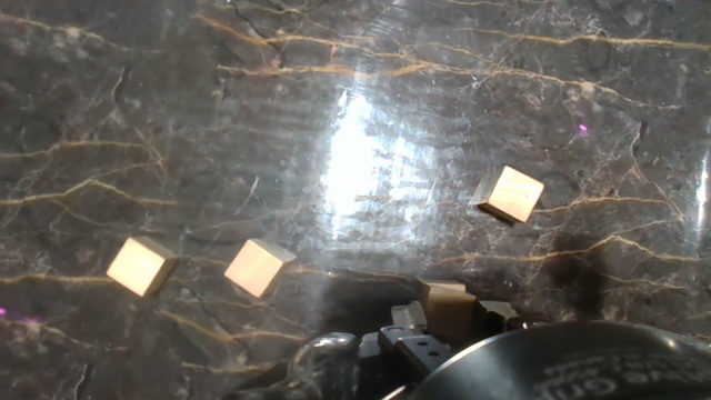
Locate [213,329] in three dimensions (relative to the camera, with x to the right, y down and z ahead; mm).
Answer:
(-72, 61, 245)

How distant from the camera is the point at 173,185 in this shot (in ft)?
0.814

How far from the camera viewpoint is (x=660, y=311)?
0.810 ft

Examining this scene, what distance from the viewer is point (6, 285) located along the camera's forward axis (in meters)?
0.245

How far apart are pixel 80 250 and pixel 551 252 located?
0.230m

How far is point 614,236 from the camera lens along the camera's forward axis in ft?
0.815

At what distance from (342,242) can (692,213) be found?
0.173 m

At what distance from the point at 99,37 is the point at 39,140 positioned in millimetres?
59

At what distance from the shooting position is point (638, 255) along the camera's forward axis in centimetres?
24.8

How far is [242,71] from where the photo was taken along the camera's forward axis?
251 mm

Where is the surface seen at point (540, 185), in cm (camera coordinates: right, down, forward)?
(8.0, -0.8, 22.8)

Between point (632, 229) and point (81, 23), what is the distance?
0.955 feet

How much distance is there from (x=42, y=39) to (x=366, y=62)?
0.530 feet

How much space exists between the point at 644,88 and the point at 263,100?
0.190 m

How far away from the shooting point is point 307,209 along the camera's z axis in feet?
0.814

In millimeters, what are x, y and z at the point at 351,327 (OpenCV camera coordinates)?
(-5, 61, 246)

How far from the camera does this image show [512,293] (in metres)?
0.247

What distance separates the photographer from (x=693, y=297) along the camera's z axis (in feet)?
0.812
